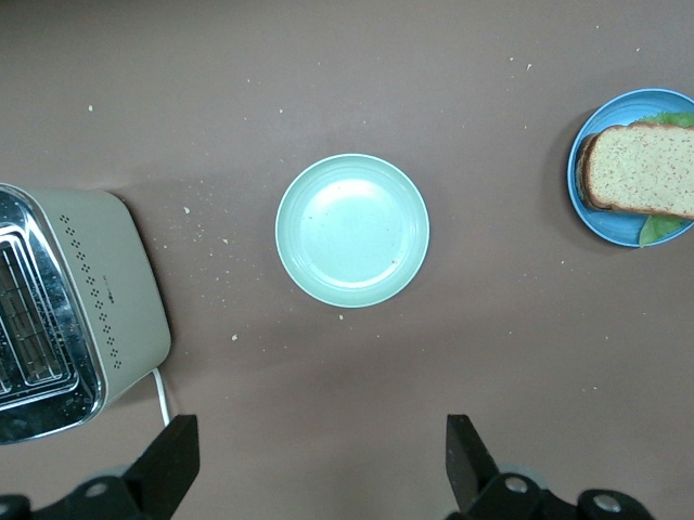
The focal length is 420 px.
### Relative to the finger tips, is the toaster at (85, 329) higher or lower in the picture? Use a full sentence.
The toaster at (85, 329) is higher in the picture.

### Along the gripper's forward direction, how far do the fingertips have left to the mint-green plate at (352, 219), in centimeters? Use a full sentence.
Measured along the approach axis, the fingertips are short of the mint-green plate at (352, 219) by 40.2 centimeters.

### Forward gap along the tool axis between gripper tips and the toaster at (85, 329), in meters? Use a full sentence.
Along the tool axis, the toaster at (85, 329) sits beyond the tool tip by 0.235 meters.

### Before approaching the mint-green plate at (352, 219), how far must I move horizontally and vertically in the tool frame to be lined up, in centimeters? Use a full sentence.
To center the mint-green plate at (352, 219) on the tool axis, the gripper moves 1.3 centimeters to the right and 8.7 centimeters up.

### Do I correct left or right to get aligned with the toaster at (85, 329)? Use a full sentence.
In the photo, the toaster at (85, 329) is found to the left of the gripper.

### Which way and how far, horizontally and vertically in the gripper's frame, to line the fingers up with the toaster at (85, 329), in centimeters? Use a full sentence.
The sideways and vertical offset from the gripper's axis to the toaster at (85, 329) is 24.5 centimeters to the left and 2.2 centimeters down.

